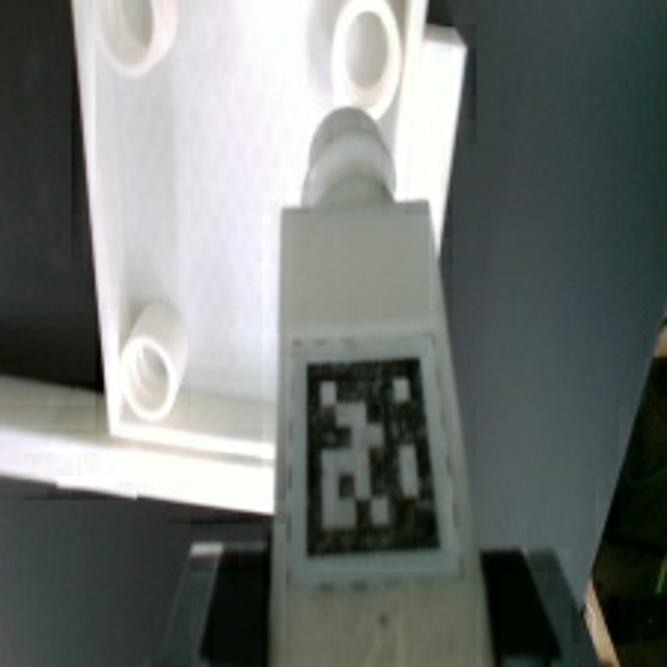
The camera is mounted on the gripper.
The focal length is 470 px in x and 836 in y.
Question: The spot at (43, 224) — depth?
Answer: 27.4 centimetres or so.

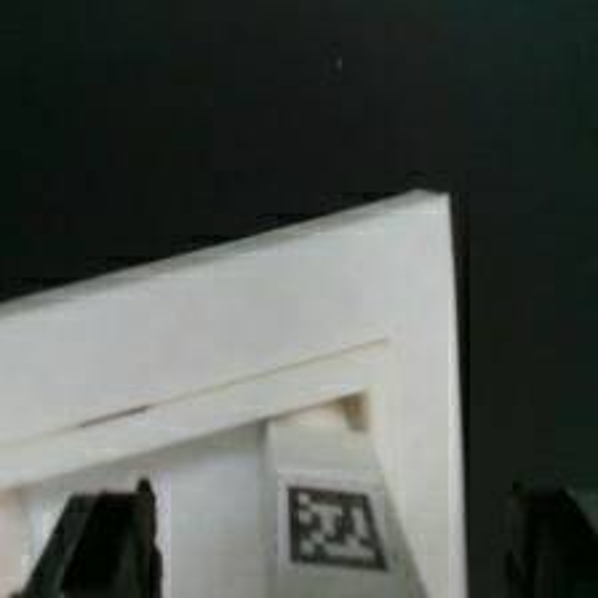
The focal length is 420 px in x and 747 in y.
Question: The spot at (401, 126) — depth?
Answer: 14.5 centimetres or so.

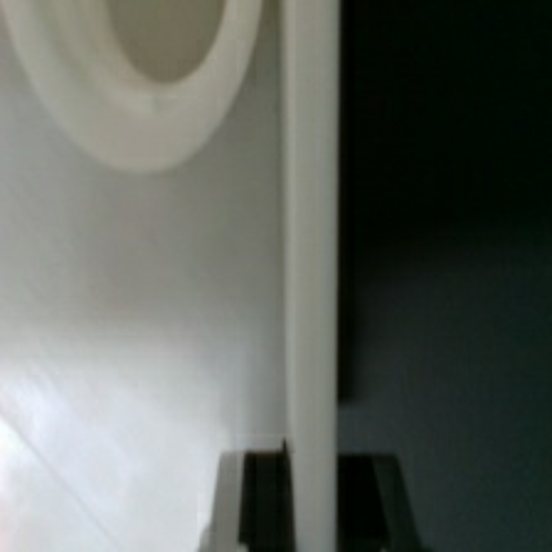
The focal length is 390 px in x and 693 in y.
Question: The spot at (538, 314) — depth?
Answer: 10.9 centimetres or so.

